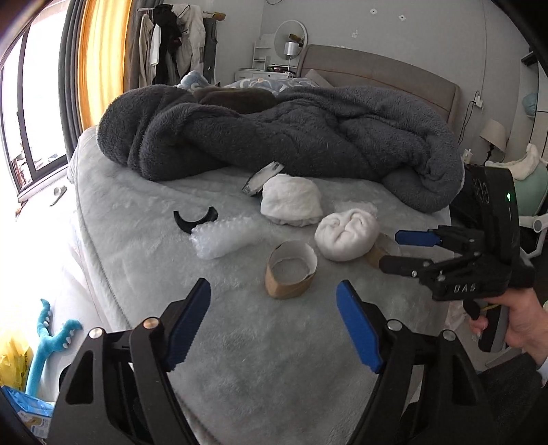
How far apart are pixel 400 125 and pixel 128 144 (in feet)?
1.673

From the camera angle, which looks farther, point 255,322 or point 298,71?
point 298,71

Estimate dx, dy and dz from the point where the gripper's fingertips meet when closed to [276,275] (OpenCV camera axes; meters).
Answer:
(0.004, 0.009, 0.059)

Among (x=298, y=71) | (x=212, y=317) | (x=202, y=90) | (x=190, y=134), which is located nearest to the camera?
(x=212, y=317)

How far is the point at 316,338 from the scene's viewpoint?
145 millimetres

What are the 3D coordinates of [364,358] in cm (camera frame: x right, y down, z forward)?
(3.5, 5.0, 6.3)

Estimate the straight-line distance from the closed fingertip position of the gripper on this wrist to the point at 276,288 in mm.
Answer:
34

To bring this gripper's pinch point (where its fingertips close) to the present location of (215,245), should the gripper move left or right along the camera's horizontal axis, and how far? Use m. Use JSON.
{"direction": "left", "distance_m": 0.049}

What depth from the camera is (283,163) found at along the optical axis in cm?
35.9

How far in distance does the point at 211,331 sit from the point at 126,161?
36.2cm

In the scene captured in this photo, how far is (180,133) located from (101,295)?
0.831 feet

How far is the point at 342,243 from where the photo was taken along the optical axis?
0.187 meters

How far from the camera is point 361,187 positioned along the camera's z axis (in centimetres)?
38.2

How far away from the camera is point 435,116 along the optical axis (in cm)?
24.3

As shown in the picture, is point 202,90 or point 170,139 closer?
point 170,139

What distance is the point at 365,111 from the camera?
38.3cm

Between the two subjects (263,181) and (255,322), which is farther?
(263,181)

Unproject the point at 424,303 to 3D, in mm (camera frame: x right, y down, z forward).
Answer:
(163, 82, 172)

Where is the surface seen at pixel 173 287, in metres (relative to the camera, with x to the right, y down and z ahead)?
(-0.088, 0.053, 0.167)

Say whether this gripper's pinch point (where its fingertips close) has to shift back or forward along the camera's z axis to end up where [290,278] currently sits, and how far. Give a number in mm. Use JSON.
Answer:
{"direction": "forward", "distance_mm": 58}

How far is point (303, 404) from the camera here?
0.347ft

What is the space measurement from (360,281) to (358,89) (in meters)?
0.440

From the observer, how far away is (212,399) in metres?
0.105

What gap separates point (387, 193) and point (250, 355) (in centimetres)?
38.1

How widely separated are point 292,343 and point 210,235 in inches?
4.43

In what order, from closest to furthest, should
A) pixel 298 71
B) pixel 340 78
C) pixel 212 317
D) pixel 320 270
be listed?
pixel 212 317 → pixel 320 270 → pixel 340 78 → pixel 298 71

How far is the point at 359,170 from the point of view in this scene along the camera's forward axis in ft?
1.322
